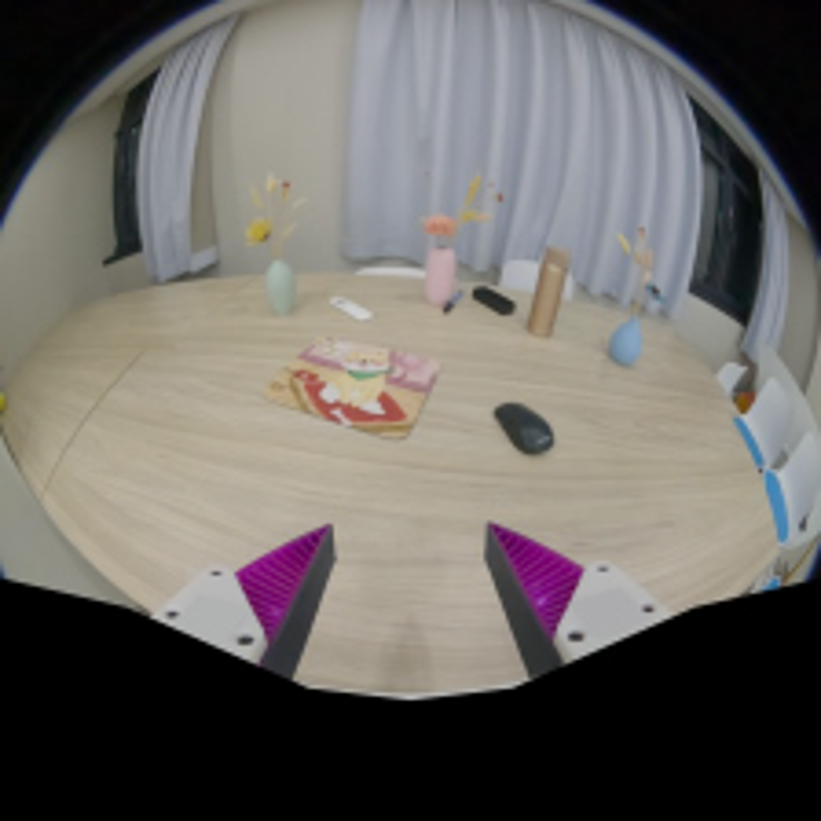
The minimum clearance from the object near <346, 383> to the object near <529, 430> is 109 mm.
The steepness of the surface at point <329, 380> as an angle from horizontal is 0°.
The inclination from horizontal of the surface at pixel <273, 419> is 0°.
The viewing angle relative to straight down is 47°.
